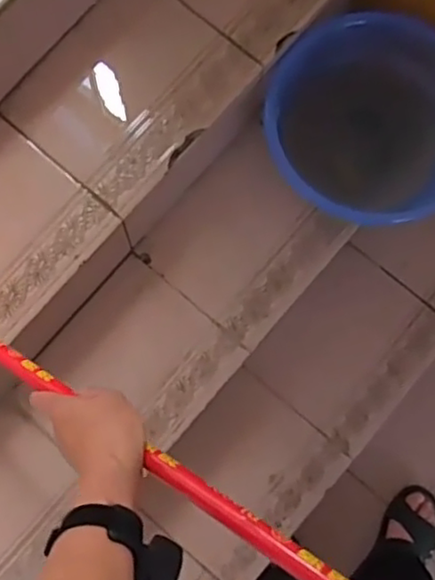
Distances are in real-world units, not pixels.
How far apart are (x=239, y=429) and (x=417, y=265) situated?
0.452 meters

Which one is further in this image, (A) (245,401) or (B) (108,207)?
(A) (245,401)

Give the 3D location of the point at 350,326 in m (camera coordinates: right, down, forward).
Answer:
(0.242, 0.071, 1.238)

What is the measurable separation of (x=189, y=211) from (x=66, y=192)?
0.738ft

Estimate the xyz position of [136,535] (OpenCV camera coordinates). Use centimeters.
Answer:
(-6.0, 18.1, 47.2)

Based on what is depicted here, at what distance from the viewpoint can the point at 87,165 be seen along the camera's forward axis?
3.116 feet

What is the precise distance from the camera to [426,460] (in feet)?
4.568

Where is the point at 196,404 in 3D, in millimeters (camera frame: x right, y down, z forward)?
(-36, 182, 1031)

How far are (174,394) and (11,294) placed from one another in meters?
0.303

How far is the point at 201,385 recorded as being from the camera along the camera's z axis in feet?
3.412

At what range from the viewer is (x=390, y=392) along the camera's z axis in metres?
1.241

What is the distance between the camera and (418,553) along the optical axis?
1.245 meters

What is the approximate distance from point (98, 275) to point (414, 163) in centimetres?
53.8

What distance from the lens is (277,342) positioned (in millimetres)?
1204

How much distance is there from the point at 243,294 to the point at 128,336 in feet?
0.652

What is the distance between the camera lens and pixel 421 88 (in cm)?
108.4

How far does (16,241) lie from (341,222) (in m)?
0.516

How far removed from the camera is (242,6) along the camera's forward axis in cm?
104.3

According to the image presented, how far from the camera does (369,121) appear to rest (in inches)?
43.97
